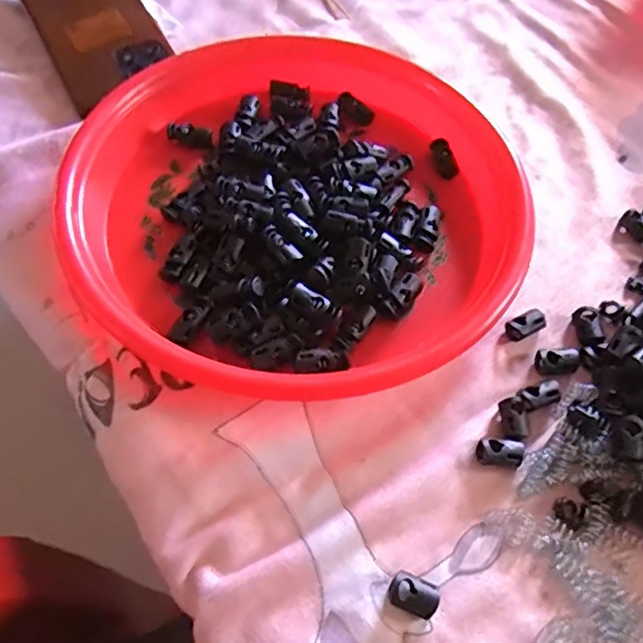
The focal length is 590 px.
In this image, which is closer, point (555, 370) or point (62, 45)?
point (555, 370)

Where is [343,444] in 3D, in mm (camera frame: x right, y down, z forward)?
(10, 58, 276)

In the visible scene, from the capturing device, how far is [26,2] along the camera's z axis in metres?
0.41

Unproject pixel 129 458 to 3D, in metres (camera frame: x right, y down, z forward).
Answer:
(-0.086, 0.061, 0.264)

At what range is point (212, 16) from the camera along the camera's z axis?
1.458 ft

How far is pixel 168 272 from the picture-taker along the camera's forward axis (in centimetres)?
30.7

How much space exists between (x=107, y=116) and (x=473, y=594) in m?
0.31

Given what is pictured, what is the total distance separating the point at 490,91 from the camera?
41.8 centimetres

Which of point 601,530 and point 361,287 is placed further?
point 361,287

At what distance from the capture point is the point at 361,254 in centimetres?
31.4

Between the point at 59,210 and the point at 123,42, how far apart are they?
0.496 ft

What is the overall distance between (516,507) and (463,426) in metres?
0.04

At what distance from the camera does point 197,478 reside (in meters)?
0.26

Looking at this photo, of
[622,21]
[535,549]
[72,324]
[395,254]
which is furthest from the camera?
[622,21]

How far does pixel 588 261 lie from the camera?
0.34 m

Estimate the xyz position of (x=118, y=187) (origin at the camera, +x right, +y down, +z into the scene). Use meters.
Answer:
(-0.119, -0.079, 0.344)

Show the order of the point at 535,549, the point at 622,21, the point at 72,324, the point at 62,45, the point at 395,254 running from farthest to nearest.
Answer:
the point at 622,21
the point at 62,45
the point at 395,254
the point at 72,324
the point at 535,549

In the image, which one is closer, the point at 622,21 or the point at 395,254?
the point at 395,254

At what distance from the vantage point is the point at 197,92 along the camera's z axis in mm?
371

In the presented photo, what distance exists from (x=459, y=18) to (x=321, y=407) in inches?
13.56

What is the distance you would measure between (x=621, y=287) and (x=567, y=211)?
59mm

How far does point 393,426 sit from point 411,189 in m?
0.15

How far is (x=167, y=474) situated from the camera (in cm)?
26.0
